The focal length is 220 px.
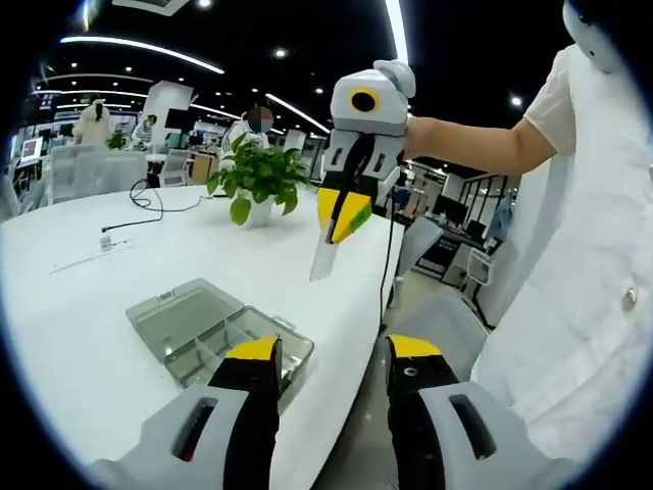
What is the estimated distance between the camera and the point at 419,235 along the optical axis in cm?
125.4

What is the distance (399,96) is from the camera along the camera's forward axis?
0.532ft

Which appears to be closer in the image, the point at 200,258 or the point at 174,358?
the point at 174,358

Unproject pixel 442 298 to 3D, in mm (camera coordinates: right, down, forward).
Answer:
(177, 87, 303)

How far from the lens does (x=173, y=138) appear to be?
8.565 feet

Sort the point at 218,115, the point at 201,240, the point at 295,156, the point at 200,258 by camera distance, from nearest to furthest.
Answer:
the point at 200,258 → the point at 201,240 → the point at 295,156 → the point at 218,115

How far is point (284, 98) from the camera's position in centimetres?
431.2

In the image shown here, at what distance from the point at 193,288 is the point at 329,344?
0.250m

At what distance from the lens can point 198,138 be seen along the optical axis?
396.5 cm

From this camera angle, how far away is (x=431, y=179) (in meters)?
5.183

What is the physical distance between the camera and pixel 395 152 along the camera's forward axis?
0.639 feet

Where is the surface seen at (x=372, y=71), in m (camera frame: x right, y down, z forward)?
(0.042, -0.176, 0.165)

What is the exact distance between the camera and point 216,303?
0.979ft

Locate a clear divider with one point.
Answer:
[322, 267]

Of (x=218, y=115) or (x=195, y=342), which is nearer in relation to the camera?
(x=195, y=342)

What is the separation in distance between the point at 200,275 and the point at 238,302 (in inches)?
6.11

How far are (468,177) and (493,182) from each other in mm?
1099

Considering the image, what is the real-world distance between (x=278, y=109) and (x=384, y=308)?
5813 millimetres
